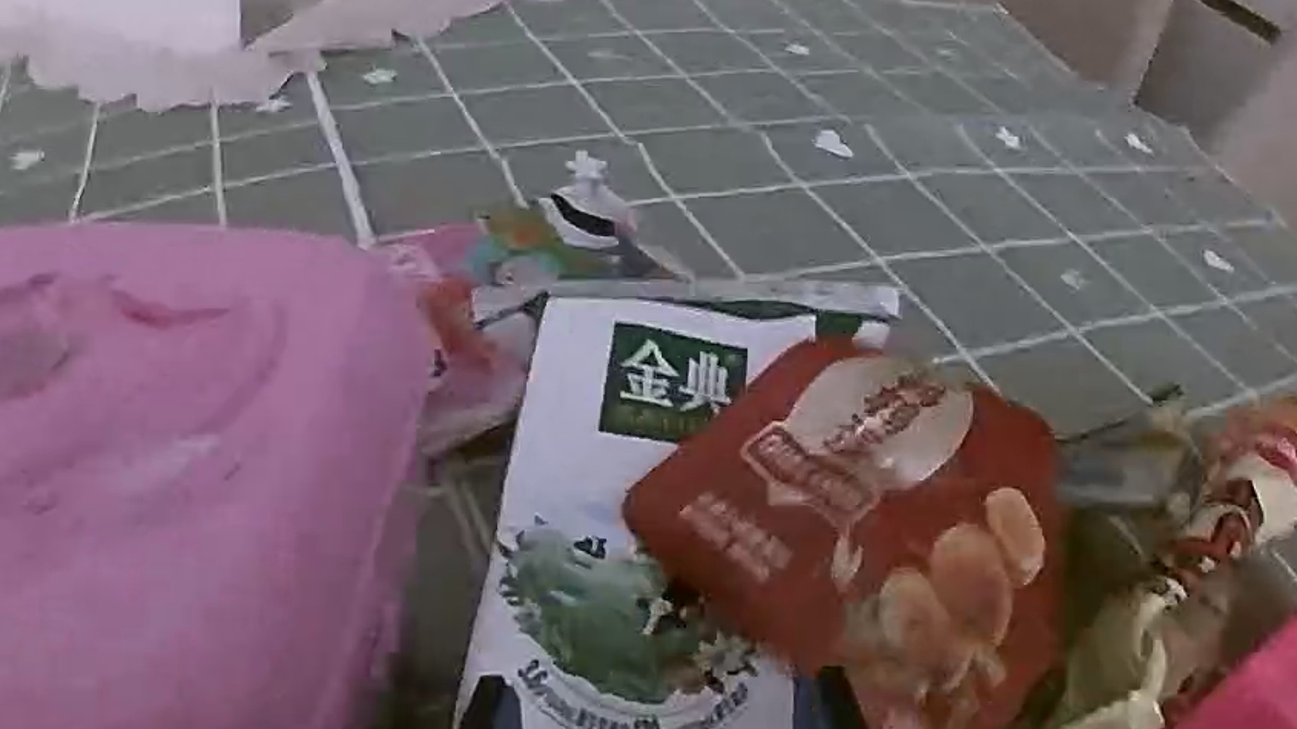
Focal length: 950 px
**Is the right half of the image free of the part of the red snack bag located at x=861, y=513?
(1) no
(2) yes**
1

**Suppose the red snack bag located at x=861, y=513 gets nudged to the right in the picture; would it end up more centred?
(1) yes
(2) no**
2

